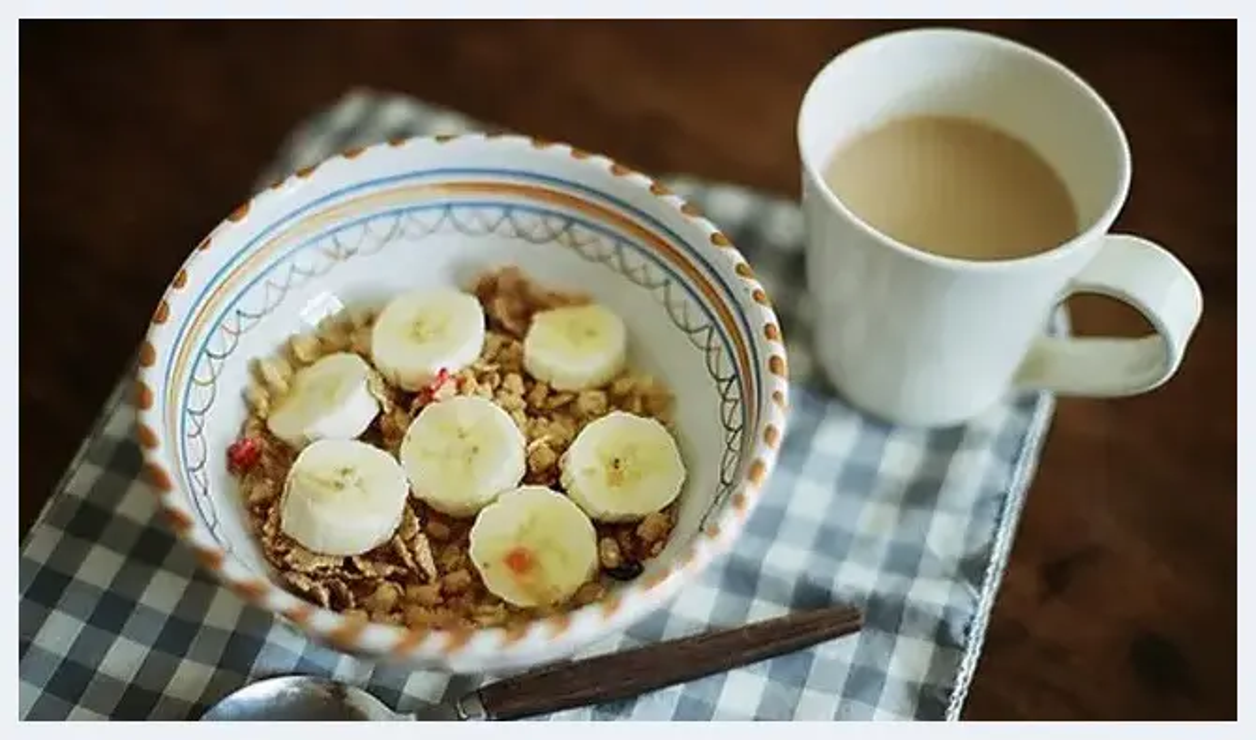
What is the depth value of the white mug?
62.6 cm
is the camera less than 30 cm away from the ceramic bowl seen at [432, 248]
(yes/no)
No
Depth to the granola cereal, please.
61.1 cm
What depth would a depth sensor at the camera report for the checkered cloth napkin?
64.5 cm
